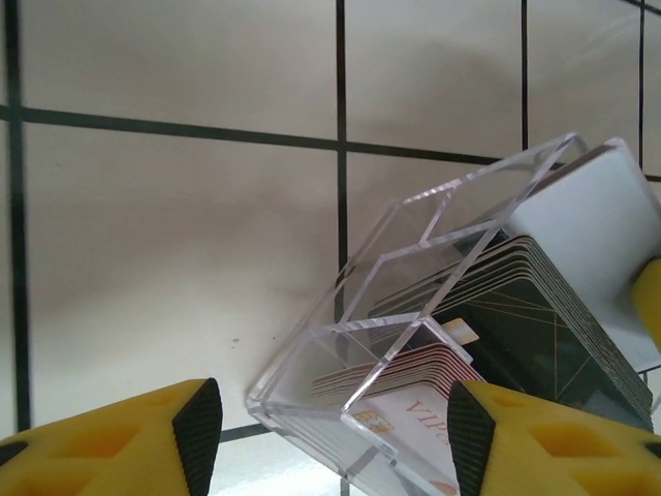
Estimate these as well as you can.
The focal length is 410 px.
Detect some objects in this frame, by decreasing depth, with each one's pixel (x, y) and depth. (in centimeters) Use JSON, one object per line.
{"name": "black card", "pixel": [542, 357], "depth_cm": 11.3}
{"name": "white VIP card", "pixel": [412, 419], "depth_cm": 11.2}

